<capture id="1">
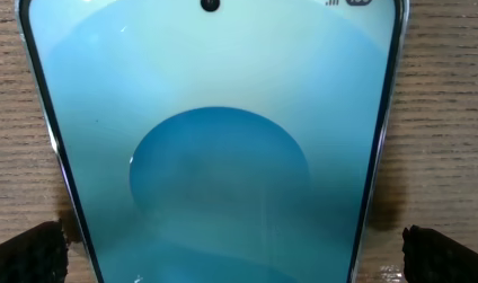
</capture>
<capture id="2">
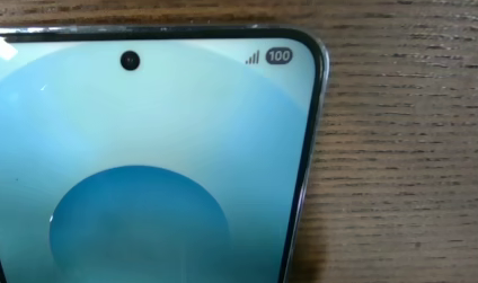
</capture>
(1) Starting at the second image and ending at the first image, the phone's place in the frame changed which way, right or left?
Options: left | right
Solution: right
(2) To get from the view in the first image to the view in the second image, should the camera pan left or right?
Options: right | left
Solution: right
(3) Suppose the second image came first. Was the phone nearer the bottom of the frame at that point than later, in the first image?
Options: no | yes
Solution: yes
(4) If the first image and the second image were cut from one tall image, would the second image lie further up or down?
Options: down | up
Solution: up
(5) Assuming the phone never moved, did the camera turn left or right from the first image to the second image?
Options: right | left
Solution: right
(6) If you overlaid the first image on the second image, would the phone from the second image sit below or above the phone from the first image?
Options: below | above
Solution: below
